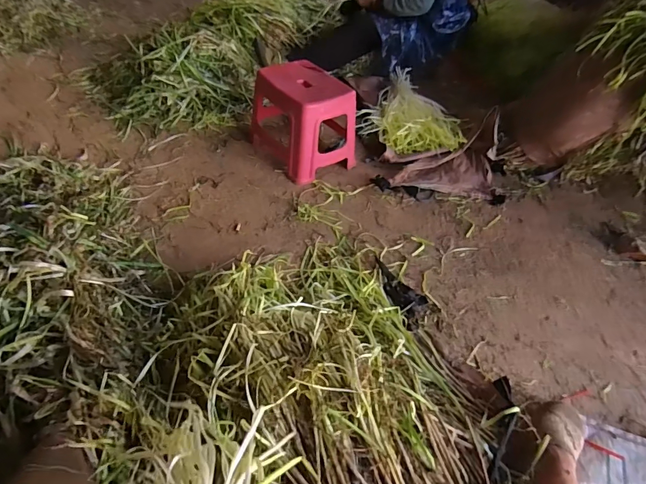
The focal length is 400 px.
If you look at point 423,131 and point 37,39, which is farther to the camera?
point 37,39

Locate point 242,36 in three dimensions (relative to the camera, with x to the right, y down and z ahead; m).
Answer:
(-0.358, -0.916, 1.767)

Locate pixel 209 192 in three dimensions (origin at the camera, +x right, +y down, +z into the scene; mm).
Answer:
(-354, -152, 1224)

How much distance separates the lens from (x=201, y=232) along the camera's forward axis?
1.113 meters

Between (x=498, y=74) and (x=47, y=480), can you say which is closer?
(x=47, y=480)

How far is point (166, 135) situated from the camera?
1.401 m

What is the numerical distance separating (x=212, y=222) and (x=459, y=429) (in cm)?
80.3

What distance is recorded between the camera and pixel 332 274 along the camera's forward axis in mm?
1018

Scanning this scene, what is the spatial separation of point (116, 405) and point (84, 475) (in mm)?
103

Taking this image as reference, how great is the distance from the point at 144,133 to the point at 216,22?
0.720 meters

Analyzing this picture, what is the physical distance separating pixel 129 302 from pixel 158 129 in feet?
2.618

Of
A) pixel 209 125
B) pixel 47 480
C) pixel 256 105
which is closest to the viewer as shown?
pixel 47 480

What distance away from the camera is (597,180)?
55.71 inches

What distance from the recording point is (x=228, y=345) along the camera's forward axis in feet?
2.251

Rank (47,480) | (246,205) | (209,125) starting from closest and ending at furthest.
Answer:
(47,480) → (246,205) → (209,125)

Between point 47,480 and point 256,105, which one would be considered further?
point 256,105

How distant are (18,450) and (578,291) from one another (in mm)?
1269

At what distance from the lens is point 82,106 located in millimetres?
1488

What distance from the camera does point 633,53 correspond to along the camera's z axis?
1.126m

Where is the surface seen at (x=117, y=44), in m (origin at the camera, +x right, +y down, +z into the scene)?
(-0.955, -0.916, 1.821)

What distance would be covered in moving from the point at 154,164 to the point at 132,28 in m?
1.183

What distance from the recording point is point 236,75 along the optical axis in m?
1.573

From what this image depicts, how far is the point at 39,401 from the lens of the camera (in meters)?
0.653
